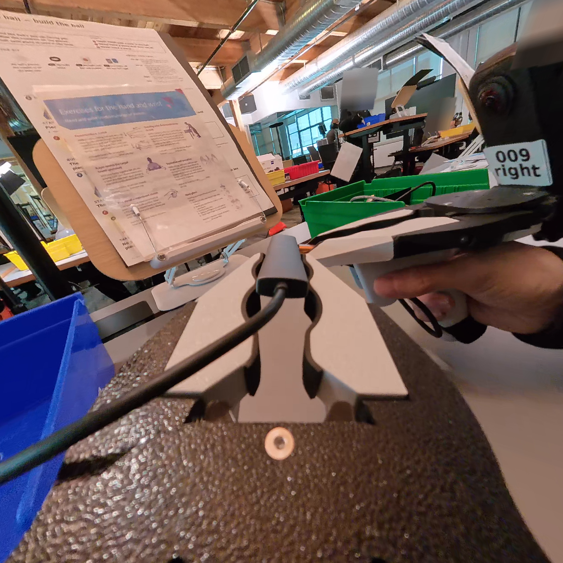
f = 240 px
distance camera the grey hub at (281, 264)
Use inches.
4.4 in
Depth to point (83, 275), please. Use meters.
1.374 m
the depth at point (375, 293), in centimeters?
17.3 cm
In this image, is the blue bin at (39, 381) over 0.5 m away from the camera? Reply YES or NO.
NO
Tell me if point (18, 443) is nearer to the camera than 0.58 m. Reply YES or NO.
YES
